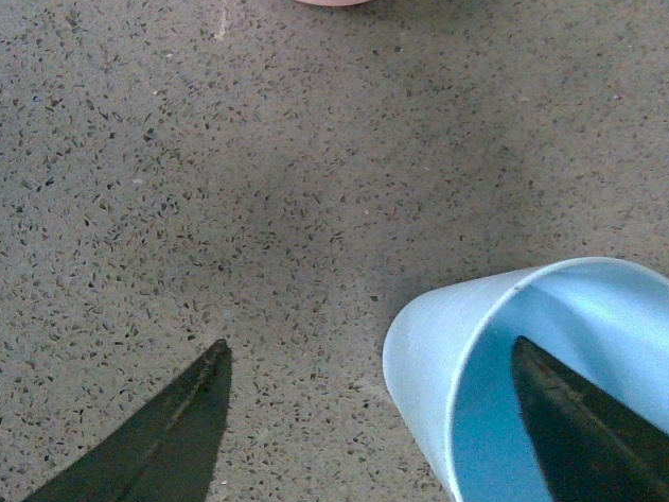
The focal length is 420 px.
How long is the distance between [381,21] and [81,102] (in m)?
0.126

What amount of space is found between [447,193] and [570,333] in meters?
0.075

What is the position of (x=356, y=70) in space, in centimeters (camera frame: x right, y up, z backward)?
(0.9, 7.7, -17.9)

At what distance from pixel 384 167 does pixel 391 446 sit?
0.115 metres

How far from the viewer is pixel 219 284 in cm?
16.2

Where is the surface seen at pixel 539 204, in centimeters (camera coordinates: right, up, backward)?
(9.4, 2.1, -19.2)

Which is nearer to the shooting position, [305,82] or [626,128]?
[305,82]

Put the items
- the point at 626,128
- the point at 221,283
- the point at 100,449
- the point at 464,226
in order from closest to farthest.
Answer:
the point at 100,449 < the point at 221,283 < the point at 464,226 < the point at 626,128

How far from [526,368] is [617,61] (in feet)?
0.628

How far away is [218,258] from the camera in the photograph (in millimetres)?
162

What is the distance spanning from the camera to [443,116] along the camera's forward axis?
18.6 centimetres

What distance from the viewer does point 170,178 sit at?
16.1cm

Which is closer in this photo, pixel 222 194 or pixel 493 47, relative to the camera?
pixel 222 194

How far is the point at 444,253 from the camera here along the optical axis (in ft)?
0.593

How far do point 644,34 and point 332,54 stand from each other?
0.533 feet

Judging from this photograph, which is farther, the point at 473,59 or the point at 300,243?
the point at 473,59

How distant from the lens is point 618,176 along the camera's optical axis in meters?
0.202

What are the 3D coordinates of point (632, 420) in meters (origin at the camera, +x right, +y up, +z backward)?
(0.051, -0.029, -0.071)

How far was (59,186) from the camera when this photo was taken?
153 mm

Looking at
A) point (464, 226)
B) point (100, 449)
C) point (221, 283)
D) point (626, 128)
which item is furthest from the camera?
point (626, 128)

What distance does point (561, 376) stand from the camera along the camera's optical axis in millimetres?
82

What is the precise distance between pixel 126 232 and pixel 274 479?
10.9 centimetres

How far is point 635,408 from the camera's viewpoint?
11.8 centimetres
